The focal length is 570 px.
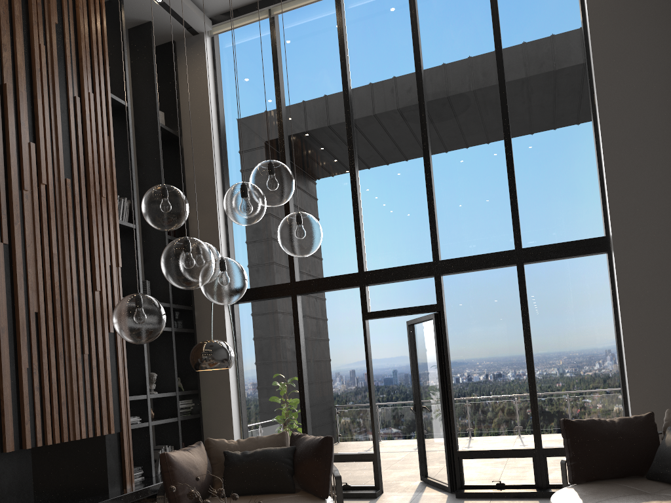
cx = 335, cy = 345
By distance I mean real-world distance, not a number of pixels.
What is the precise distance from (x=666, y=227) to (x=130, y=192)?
541cm

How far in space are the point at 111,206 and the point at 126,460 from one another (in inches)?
97.4

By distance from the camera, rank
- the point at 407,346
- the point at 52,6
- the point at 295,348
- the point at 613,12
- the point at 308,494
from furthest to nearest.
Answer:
the point at 407,346, the point at 295,348, the point at 613,12, the point at 52,6, the point at 308,494

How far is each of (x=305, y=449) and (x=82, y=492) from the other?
2.11m

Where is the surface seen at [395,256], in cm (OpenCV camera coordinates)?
(68, -100, 649)

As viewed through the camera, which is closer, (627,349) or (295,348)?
(627,349)

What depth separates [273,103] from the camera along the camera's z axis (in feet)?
23.2

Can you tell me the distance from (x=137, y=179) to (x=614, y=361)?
5.66 metres

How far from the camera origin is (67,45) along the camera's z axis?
17.4ft

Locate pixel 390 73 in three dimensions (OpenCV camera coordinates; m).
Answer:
(0.62, -3.10, 6.55)

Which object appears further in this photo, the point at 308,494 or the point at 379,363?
the point at 379,363

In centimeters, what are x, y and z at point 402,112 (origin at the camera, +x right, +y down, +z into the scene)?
(75, -263, 649)

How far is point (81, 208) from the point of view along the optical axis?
5284mm

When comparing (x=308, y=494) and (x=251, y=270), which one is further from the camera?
(x=251, y=270)

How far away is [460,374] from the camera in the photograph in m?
6.21

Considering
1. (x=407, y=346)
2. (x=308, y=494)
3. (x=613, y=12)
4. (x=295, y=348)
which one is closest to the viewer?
(x=308, y=494)

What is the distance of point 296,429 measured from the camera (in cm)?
688

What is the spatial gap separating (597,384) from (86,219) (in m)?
5.17

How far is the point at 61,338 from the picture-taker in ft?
16.0

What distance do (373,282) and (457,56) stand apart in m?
2.62

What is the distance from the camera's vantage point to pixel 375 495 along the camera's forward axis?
246 inches

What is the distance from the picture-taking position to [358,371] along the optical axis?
6617 mm

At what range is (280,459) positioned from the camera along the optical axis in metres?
4.94
